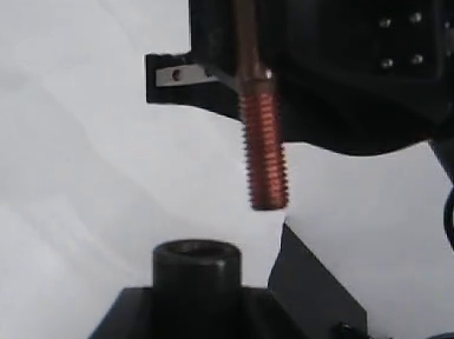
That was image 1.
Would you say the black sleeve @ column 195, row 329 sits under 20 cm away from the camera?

Yes

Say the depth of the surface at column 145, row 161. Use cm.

Close to 53.5 cm.

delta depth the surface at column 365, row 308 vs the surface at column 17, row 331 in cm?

41.1 cm behind.

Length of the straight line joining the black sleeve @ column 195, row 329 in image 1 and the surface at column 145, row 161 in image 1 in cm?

My estimate is 43.9 cm.

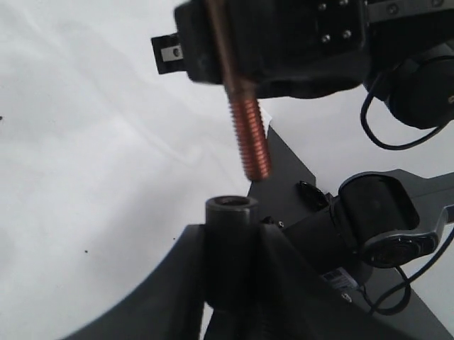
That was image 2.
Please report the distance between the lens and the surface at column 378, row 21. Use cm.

That's 13.7 cm.

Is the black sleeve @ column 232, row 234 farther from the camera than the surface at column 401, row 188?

No

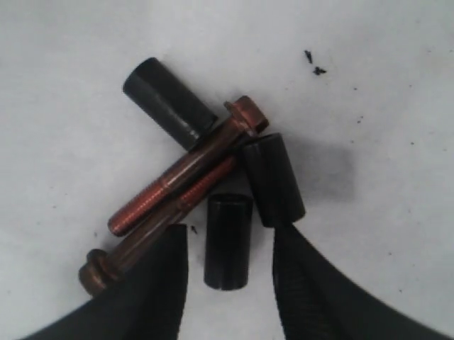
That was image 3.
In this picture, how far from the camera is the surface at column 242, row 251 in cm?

Looks like 13.3 cm.

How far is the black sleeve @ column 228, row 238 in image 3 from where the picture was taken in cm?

Depth: 13.1 cm.

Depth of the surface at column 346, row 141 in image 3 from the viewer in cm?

14.6 cm.

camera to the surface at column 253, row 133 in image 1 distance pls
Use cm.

Approximately 17.4 cm.

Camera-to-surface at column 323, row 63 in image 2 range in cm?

Maybe 12.5 cm.

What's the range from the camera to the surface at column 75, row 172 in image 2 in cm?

Around 28.5 cm.

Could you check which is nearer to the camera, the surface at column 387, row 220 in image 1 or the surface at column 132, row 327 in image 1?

It's the surface at column 132, row 327 in image 1.

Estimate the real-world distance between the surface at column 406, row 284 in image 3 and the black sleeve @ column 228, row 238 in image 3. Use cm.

The distance is about 8.3 cm.

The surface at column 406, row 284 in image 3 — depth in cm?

About 15.2 cm.

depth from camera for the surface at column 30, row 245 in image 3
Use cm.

It's 14.1 cm away.

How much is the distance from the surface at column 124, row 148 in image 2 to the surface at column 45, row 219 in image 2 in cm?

approx 11.3 cm

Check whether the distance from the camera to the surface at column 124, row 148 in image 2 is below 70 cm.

Yes

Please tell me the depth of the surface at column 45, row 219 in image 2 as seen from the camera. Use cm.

The surface at column 45, row 219 in image 2 sits about 24.5 cm away.

